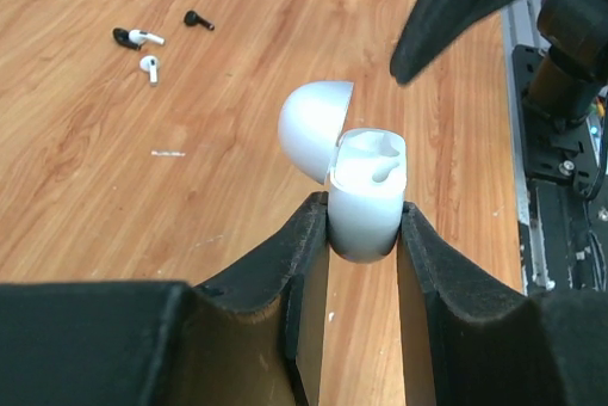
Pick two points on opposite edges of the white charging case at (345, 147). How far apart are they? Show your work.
Actual size ≈ 5.0 cm
Opposite edges: (312, 82), (394, 244)
Size in pixels = √((394 − 312)² + (244 − 82)²) = 182 px
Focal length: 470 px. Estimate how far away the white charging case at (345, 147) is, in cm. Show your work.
Depth = focal length × actual size ÷ size in pixels = 470 × 5.0 ÷ 182 = 12.9 cm
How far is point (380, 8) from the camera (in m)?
0.57
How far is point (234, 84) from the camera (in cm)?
44.2
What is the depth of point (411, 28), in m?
0.11
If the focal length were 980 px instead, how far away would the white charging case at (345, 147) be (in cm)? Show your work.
Depth = focal length × actual size ÷ size in pixels = 980 × 5.0 ÷ 182 = 26.9 cm
